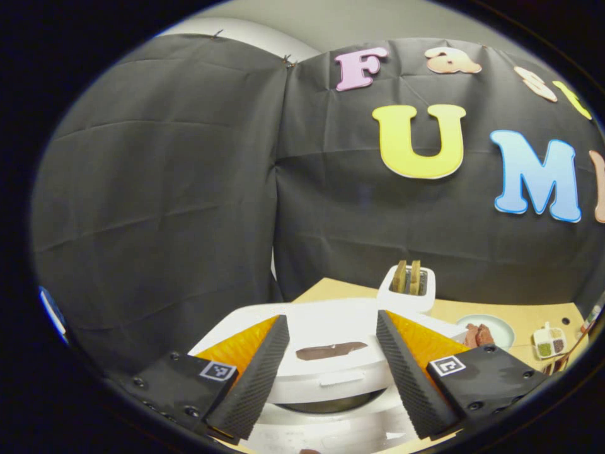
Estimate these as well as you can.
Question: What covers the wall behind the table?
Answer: Black fabric

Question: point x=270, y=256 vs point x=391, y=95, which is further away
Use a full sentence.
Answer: For point x=270, y=256 versus point x=391, y=95, the deeper object is point x=270, y=256.

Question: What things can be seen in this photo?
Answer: Colorful letters on a dark backdrop, a white toaster with bread in it, a plate with brownish food, a small sectioned dish, a white appliance with a brown strip on it, and gripper jaws.

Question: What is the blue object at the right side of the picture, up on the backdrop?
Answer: A letter M

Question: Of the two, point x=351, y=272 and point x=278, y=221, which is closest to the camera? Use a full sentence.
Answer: Depth-wise, of point x=351, y=272 and point x=278, y=221, the nearer is point x=351, y=272.

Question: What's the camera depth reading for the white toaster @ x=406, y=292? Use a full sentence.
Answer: From where the picture was taken, the white toaster @ x=406, y=292 is about 413 mm away.

